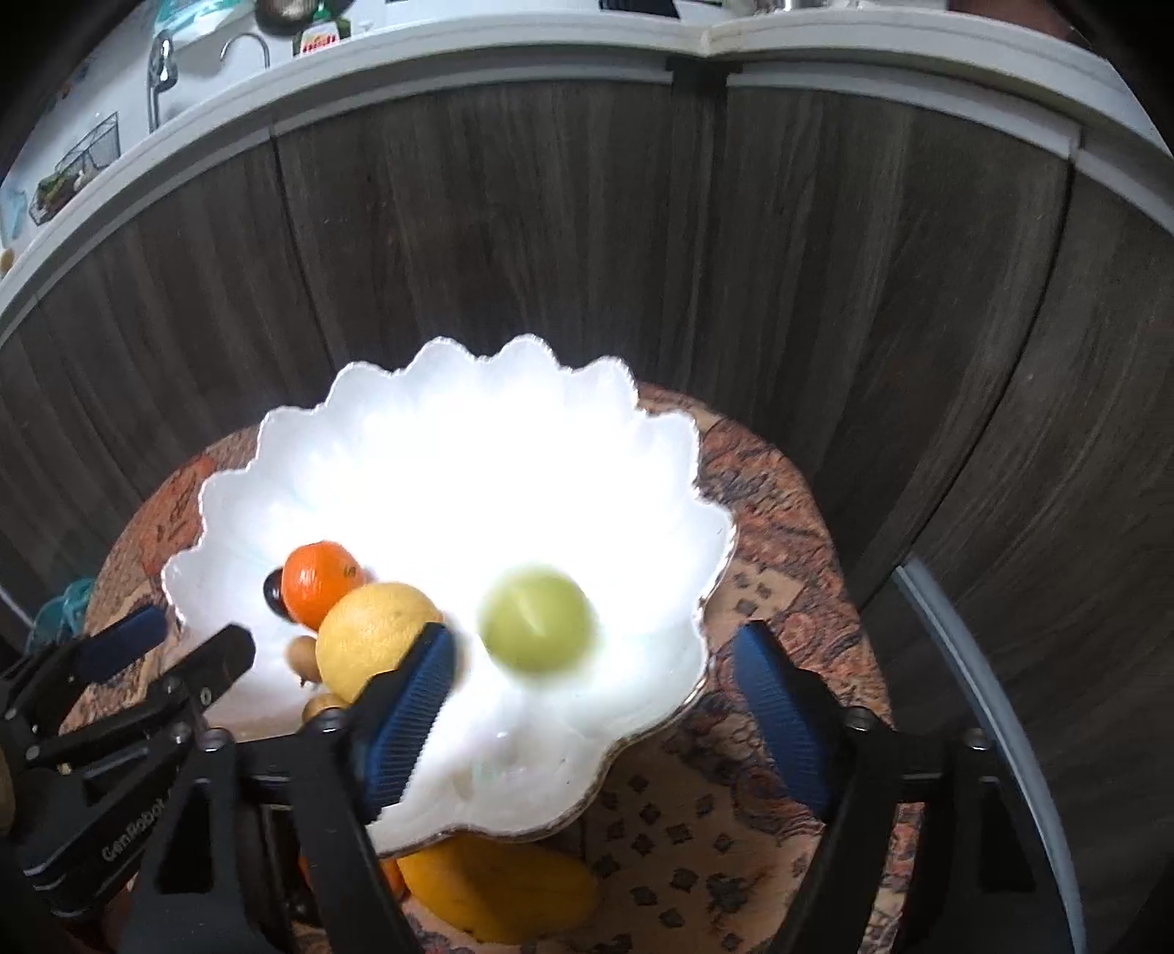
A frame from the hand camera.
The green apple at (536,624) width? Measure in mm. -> 50
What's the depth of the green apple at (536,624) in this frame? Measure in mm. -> 181
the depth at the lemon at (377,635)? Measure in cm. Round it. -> 15
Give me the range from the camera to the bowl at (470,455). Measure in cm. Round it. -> 28
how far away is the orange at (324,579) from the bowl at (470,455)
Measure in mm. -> 126
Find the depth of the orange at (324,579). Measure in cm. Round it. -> 18
